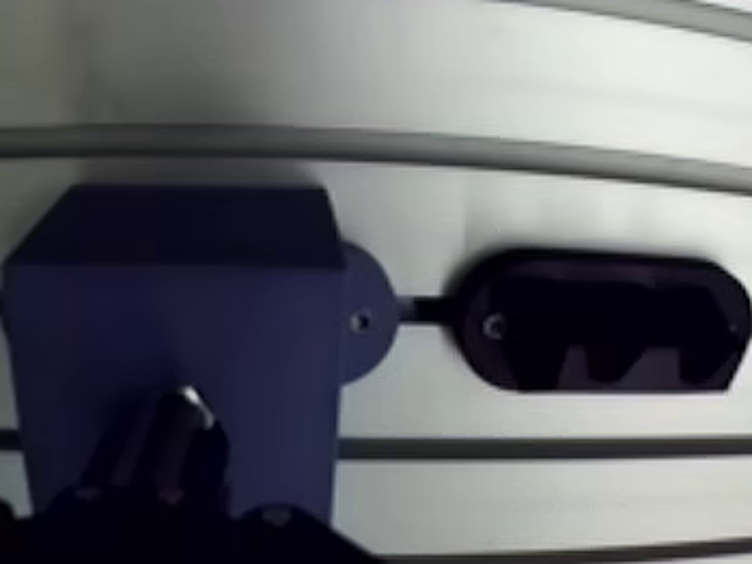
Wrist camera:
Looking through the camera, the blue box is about 0.171 meters away.
